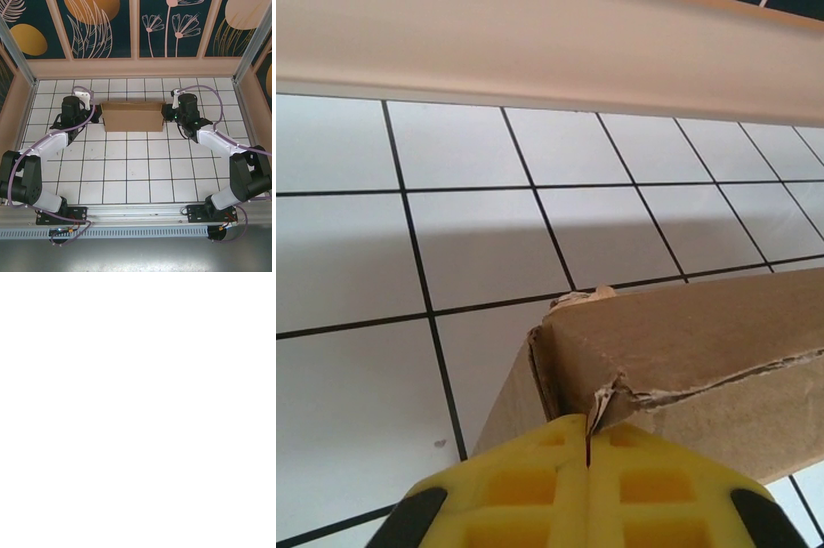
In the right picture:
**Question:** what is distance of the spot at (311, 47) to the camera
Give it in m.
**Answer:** About 0.36 m from the camera.

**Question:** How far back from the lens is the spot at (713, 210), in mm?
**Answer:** 419 mm or so.

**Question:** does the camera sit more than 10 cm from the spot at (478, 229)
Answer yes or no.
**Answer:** Yes.

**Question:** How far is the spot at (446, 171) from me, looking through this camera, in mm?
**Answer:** The spot at (446, 171) sits about 347 mm away.

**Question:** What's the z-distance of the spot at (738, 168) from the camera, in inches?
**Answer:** Its depth is about 19 in.

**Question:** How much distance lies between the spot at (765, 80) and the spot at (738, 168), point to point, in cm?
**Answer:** 16 cm or so.

